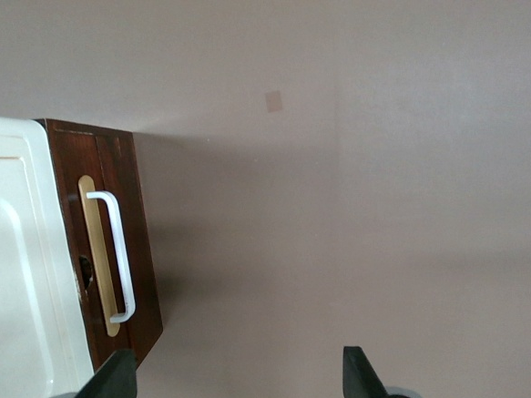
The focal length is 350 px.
Work out how much the end effector should move sideways and vertically to point at the white bar handle at pixel (106, 196).
(1) left by 176 mm; up by 41 mm (2) right by 176 mm; down by 41 mm (3) right by 176 mm; up by 41 mm (4) left by 176 mm; down by 41 mm
1
find the forward offset of the white bar handle at pixel (106, 196) from the fingertips along the approach axis
(1) 273 mm (2) 175 mm (3) 425 mm
1
